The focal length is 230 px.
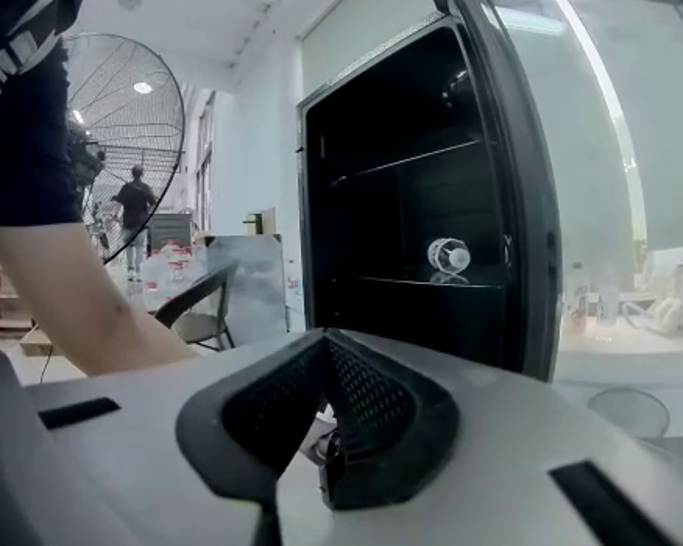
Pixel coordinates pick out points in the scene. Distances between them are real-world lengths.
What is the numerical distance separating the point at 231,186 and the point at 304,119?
8.175 feet

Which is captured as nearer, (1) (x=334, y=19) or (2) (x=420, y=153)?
(2) (x=420, y=153)

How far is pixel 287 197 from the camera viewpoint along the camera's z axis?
5.380ft

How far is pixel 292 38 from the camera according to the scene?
1.46 metres

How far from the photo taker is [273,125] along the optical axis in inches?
62.64

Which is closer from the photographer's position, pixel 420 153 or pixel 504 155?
pixel 504 155

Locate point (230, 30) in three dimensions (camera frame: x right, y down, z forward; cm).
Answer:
(-119.4, -251.6, 148.3)

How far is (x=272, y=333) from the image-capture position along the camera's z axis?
1.68 meters

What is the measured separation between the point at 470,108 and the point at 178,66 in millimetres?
3307

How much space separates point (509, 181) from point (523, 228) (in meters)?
0.04

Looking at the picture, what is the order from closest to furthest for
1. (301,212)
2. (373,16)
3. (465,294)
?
(465,294) → (301,212) → (373,16)

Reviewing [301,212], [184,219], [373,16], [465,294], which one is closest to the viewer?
[465,294]

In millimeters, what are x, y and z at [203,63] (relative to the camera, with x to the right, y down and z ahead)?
(-1708, -2483, 1844)

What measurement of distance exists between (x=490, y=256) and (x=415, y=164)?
0.990 ft

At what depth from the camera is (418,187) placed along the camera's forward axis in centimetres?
58.0

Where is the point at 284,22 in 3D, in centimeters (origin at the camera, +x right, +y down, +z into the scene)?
(-51.0, -226.5, 134.5)

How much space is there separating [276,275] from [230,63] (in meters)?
2.82

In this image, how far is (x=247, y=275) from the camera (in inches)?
59.47

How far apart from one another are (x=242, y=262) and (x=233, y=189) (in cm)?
142.8

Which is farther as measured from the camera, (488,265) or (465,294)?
(488,265)

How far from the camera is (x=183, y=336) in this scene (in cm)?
88.3

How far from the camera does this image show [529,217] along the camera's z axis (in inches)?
6.71

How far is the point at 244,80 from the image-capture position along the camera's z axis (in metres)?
2.02
